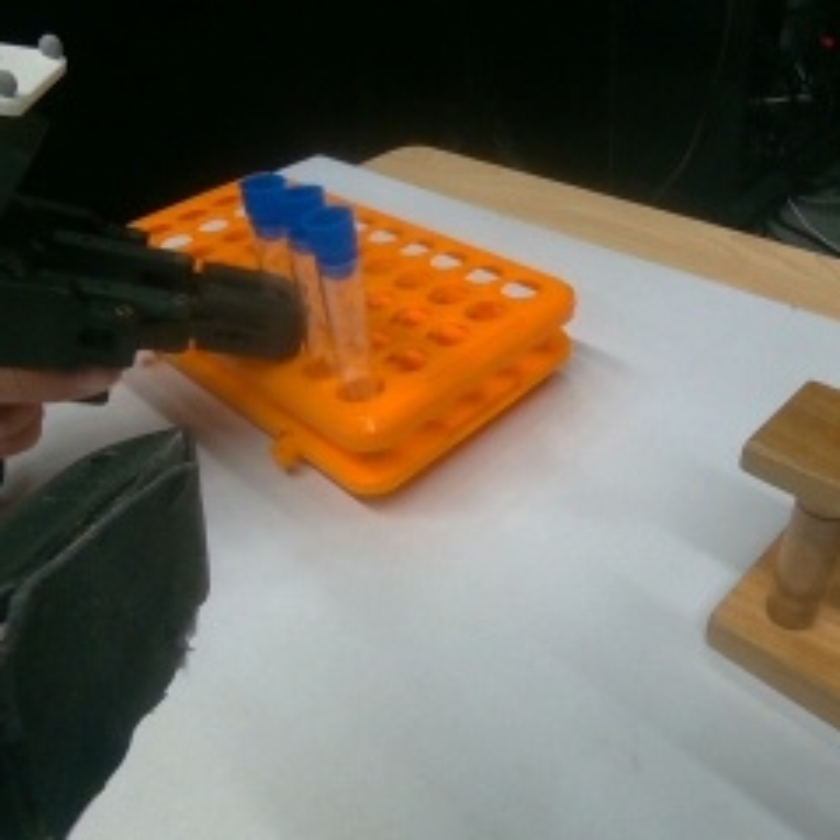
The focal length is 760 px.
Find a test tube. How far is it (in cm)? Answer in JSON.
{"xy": [330, 236], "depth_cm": 23.3}
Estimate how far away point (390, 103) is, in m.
1.509
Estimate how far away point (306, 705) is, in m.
0.234
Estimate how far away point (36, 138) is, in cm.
22.8
